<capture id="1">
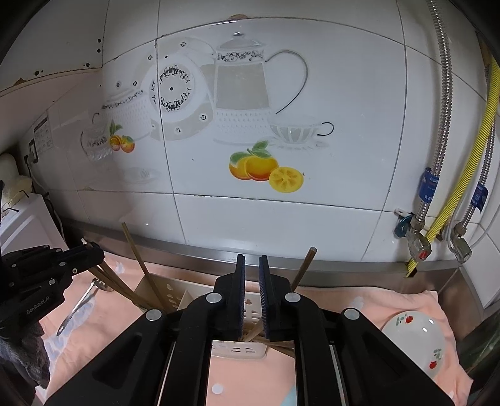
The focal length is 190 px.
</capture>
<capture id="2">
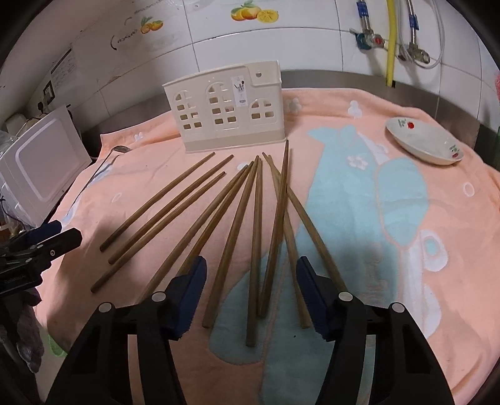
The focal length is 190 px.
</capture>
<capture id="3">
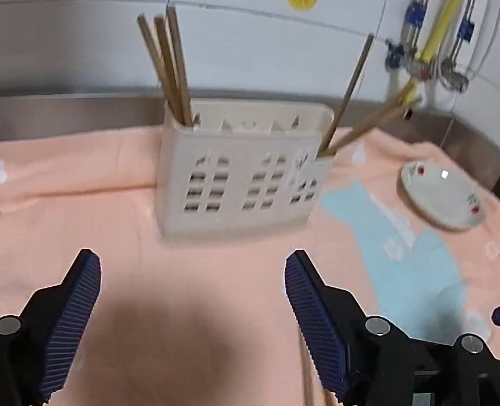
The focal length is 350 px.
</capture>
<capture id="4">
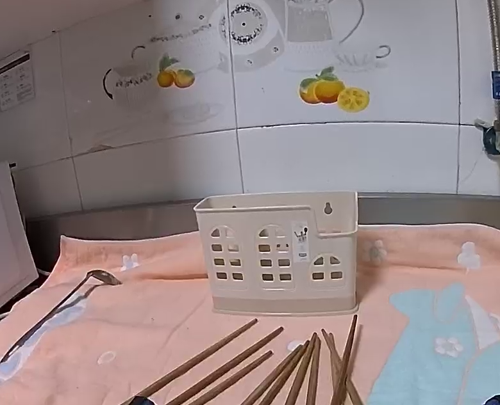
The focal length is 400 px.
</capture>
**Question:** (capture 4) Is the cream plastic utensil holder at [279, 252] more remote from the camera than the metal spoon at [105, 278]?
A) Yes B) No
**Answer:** B

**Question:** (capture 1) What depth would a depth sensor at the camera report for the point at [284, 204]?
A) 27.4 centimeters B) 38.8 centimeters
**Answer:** A

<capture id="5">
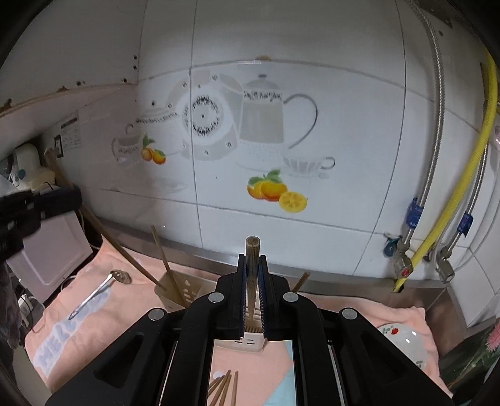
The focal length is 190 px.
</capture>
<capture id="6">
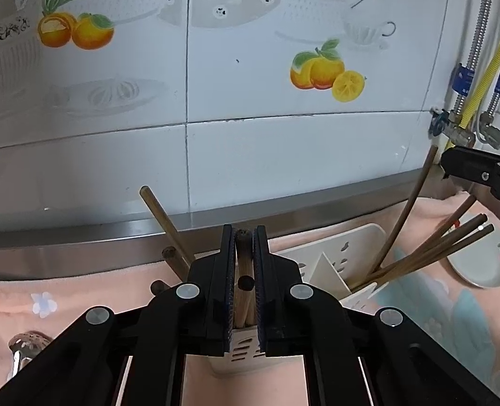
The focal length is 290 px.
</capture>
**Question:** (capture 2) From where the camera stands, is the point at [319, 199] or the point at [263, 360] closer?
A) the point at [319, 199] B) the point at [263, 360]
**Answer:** B

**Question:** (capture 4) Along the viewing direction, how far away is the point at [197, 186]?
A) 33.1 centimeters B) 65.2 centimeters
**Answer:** B

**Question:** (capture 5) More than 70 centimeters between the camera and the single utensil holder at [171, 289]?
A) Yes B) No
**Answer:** B

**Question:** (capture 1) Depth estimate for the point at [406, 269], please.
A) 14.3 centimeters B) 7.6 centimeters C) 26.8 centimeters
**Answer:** C

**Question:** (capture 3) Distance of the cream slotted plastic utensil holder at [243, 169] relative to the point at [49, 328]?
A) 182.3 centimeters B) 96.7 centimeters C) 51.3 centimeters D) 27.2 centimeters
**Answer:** D

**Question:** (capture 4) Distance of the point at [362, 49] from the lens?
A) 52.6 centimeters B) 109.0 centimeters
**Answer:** A

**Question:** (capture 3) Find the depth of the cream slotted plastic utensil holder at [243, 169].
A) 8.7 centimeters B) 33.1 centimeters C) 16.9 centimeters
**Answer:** B

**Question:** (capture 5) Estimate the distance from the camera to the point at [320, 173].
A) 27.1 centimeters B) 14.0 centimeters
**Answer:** A

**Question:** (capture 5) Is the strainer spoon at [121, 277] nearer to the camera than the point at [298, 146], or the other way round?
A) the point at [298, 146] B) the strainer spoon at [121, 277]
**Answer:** A

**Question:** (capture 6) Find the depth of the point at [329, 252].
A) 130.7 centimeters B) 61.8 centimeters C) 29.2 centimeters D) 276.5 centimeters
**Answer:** C

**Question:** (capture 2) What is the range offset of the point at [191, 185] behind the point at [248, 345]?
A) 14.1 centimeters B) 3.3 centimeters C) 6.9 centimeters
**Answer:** A

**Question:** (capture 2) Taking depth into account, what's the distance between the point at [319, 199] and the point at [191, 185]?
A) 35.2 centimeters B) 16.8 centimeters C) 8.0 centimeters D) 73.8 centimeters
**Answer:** B

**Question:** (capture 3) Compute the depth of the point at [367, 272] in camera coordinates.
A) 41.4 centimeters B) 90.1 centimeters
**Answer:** A

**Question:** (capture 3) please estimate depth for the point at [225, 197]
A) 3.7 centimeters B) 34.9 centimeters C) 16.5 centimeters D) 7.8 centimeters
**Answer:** B

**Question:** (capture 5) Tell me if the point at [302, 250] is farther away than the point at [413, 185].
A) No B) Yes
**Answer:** B

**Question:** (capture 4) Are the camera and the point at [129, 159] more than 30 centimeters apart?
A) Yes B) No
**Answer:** A

